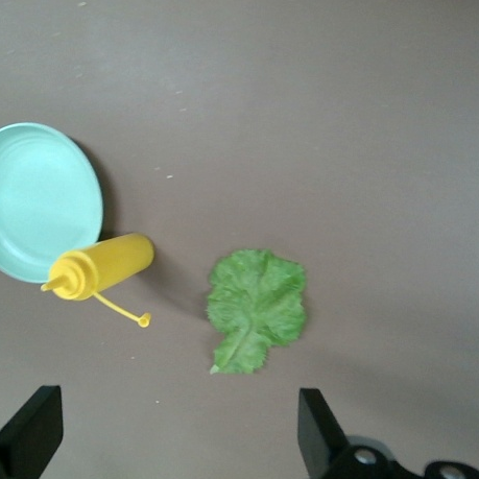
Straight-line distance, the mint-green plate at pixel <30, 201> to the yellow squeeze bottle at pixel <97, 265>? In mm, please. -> 211
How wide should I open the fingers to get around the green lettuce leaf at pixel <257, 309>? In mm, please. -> 112
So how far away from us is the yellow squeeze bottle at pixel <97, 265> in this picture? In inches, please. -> 14.8
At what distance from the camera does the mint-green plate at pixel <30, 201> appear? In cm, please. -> 52.4
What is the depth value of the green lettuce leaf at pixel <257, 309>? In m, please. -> 0.468
